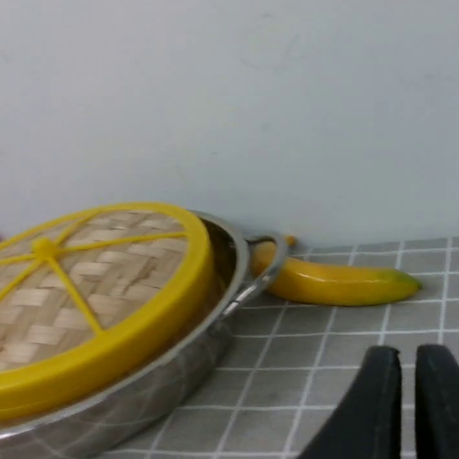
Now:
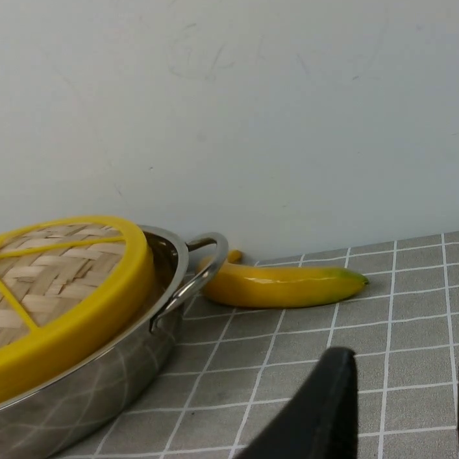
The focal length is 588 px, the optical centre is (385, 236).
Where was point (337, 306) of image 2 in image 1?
[388, 308]
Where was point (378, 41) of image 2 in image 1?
[443, 37]
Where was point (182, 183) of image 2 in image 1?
[238, 170]
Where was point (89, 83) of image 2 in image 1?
[151, 70]
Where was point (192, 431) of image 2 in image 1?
[244, 432]
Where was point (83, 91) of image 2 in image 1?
[145, 78]
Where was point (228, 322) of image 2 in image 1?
[281, 315]
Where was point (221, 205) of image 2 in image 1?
[276, 193]
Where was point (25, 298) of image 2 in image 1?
[90, 298]
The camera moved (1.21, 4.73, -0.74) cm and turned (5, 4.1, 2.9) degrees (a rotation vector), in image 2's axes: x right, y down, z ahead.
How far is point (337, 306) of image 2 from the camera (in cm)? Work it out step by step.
Same point in image 1: (388, 308)
Lens distortion: small
Without the rotation = (388, 308) rotated by (-5, -4.1, -2.9) degrees = (351, 362)
Parallax in y = 362 - 306 = 56 px
Pixels from centre = 362 - 236 = 126 px
Depth = (focal length · move down - pixels from centre · move ahead) / parallax = (588 · 4.73 - 126 · (-0.74)) / 56 = (2781.24 - (-93.24)) / 56 = 2874.48 / 56 = 51.3 cm
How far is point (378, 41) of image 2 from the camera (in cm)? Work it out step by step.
Same point in image 1: (443, 37)
Lens distortion: small
Without the rotation = (443, 37) rotated by (-5, -4.1, -2.9) degrees = (391, 92)
Parallax in y = 92 - 41 = 51 px
Pixels from centre = 92 - 236 = -144 px
Depth = (focal length · move down - pixels from centre · move ahead) / parallax = (588 · 4.73 - (-144) · (-0.74)) / 51 = (2781.24 - 106.56) / 51 = 2674.68 / 51 = 52.4 cm
